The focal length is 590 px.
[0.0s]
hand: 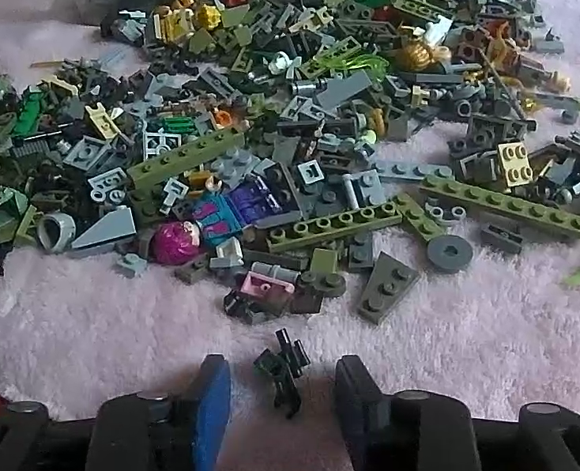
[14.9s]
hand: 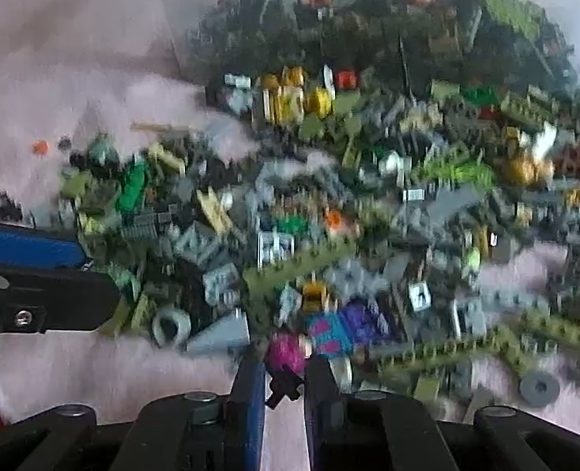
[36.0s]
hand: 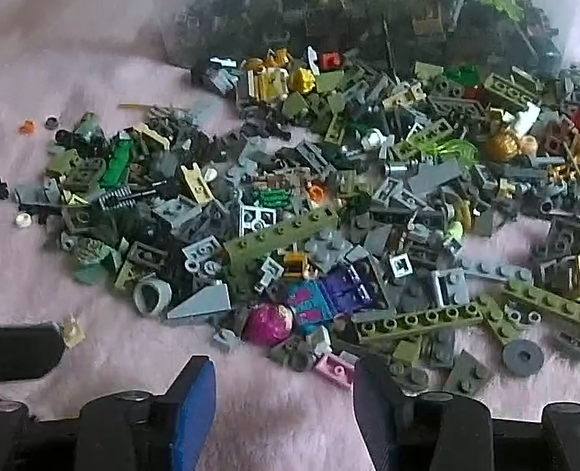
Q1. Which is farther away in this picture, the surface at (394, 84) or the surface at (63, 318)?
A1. surface at (394, 84)

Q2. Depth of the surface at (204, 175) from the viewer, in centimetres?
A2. 27.3

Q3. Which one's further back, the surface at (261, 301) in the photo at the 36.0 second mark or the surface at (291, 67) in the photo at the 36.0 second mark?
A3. surface at (291, 67) in the photo at the 36.0 second mark

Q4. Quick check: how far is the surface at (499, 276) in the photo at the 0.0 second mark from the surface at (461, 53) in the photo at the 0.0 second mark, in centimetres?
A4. 12.4

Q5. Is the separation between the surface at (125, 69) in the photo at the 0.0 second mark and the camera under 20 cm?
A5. No.

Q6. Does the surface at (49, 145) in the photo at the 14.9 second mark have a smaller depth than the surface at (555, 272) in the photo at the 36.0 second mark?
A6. No.

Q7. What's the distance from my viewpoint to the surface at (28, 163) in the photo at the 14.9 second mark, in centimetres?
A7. 31.5

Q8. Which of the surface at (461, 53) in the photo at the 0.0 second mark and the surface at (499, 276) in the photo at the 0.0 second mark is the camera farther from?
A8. surface at (461, 53) in the photo at the 0.0 second mark

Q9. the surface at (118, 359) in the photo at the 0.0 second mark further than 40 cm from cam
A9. No.

